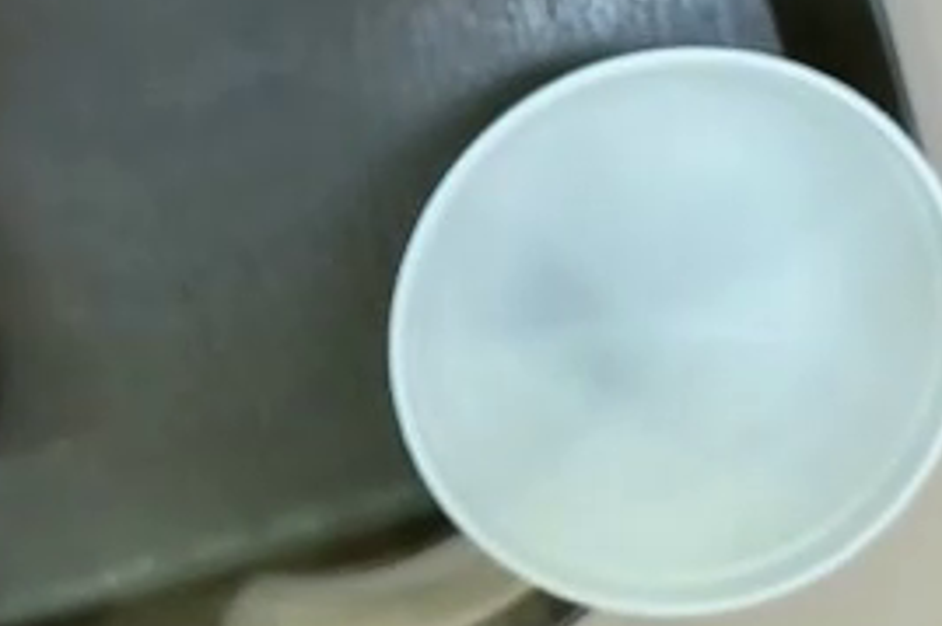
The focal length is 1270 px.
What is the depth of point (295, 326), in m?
0.29
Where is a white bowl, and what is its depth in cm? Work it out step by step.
Position in the image: (684, 299)
Endpoints: (682, 50), (682, 613)
Size in the image = 613 - 50 = 563 px
Actual size: about 12.3 cm
Depth = focal length * actual size / size in the image = 1270 * 12.3 / 563 = 27.7 cm
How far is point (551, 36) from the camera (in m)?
0.28
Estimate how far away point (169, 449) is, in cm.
29.6
